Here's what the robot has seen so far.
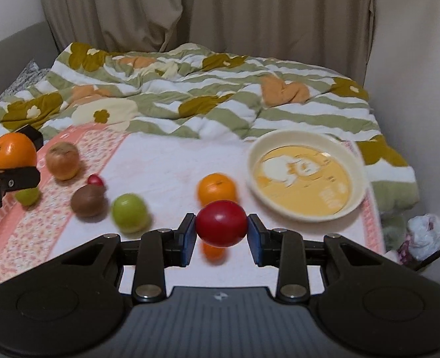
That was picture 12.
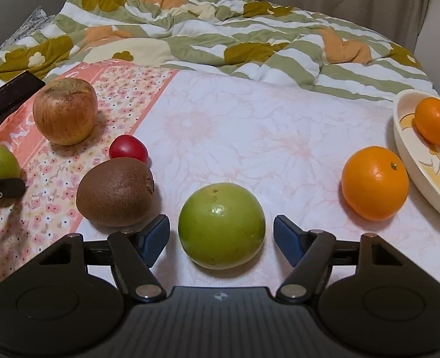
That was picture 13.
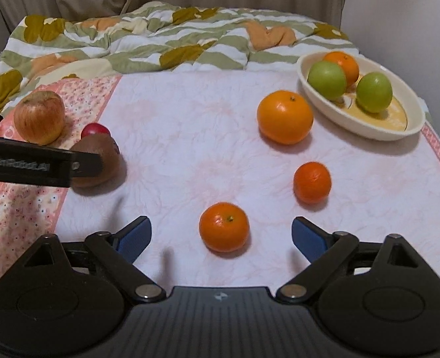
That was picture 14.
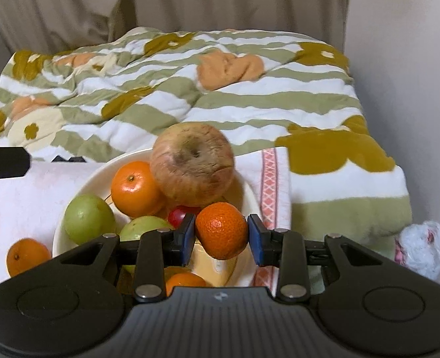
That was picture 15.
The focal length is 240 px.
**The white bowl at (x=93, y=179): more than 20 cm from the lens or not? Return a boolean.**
true

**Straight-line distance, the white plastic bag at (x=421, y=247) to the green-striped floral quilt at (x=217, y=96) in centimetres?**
68.4

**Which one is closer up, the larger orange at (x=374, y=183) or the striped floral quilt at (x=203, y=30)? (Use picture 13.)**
larger orange

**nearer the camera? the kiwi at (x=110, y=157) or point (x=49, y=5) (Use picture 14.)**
kiwi at (x=110, y=157)

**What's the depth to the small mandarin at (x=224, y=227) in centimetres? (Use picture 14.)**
17.0

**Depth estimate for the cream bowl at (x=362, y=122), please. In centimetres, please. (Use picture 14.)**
22.6

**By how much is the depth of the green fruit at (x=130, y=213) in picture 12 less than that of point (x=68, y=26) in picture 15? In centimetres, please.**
70.1

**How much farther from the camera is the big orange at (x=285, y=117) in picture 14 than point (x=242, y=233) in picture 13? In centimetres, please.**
10.7

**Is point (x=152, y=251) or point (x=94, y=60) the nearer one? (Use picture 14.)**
point (x=152, y=251)

